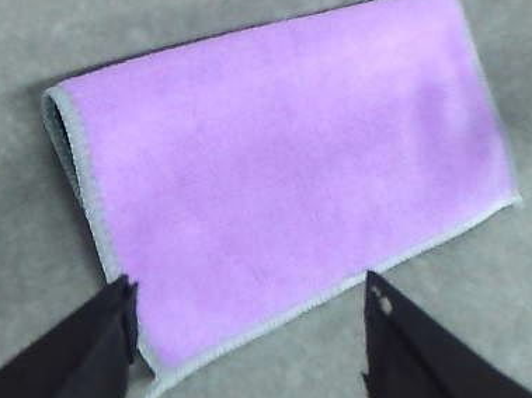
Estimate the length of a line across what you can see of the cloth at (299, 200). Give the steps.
Actual span ≈ 13.0 cm
Edges: (241, 31), (332, 295)
Span in pixels = √((332 − 241)² + (295 − 31)²) = 279 px
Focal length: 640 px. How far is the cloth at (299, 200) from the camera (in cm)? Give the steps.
Distance from the camera = focal length × actual span / span in pixels = 640 × 13.0 / 279 = 29.8 cm
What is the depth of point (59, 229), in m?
0.256
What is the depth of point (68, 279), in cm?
25.1
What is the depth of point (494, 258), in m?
0.347
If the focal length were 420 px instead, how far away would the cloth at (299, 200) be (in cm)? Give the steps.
Distance from the camera = focal length × actual span / span in pixels = 420 × 13.0 / 279 = 19.6 cm
